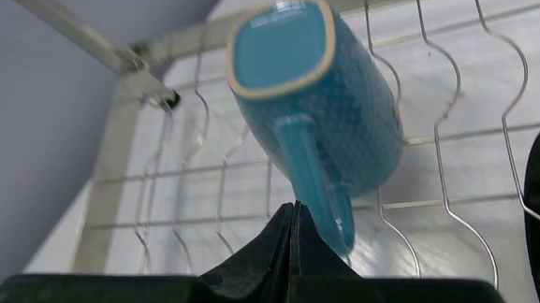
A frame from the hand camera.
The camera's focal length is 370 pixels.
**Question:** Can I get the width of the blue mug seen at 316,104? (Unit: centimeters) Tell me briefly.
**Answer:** The blue mug seen at 316,104 is approximately 6.6 centimeters in width.

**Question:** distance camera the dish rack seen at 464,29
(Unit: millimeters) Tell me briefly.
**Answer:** The z-distance from the camera to the dish rack seen at 464,29 is 301 millimeters.

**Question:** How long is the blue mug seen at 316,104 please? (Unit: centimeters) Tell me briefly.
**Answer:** At full length, the blue mug seen at 316,104 measures close to 11.1 centimeters.

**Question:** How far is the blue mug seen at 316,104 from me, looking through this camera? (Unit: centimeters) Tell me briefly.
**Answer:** The z-distance from the camera to the blue mug seen at 316,104 is 14.8 centimeters.

